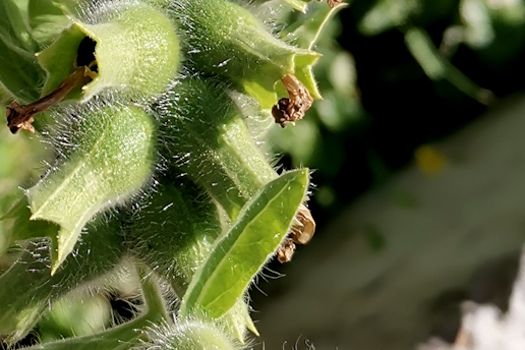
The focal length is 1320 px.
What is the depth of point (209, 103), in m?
0.171
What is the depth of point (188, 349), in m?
0.156
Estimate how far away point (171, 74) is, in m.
0.170
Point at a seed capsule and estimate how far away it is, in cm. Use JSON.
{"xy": [95, 171], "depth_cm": 15.9}
